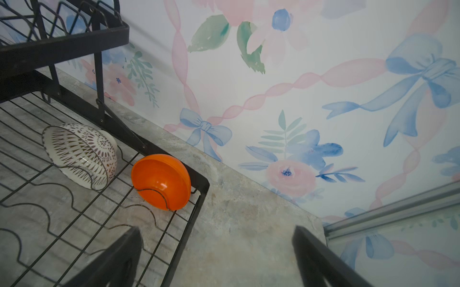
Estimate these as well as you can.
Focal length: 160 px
Ignore everything else; how wide is the white-black patterned bowl seen at (79, 154), in centimetres? Roughly is fine. Leave out the unit.
Answer:
12
Give an estimate of the distance between the white-black patterned bowl seen at (79, 154) and the plain orange bowl seen at (161, 181). (in centimetres) Roughly is fine. Leave out the unit.
Answer:
15
Please tell me the depth of the white-black patterned bowl seen at (79, 154) as seen from the camera. (in centimetres) Roughly is fine. Leave out the unit.
Answer:
29
